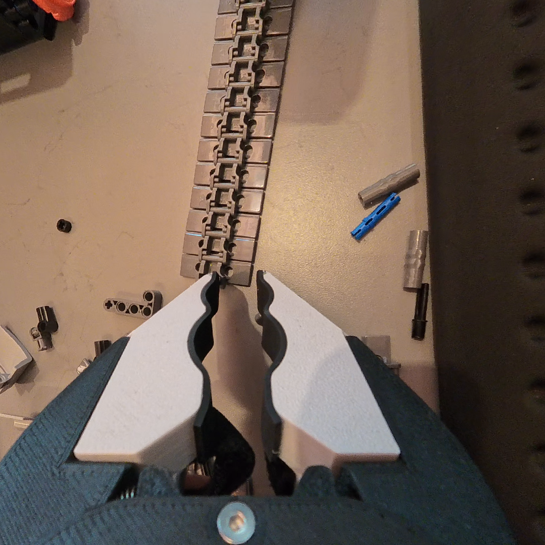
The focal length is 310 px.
* **the surface at (11, 370) or the surface at (444, 176) in front:** The surface at (444, 176).
* **the surface at (419, 408) or the surface at (380, 165) in front:** The surface at (419, 408).
* **the surface at (177, 198) or the surface at (111, 402) in front:** The surface at (111, 402).
* **distance from camera to the surface at (15, 205):** 7.5 inches.
* **the surface at (15, 205)–the surface at (444, 176) distance:** 9.4 inches.
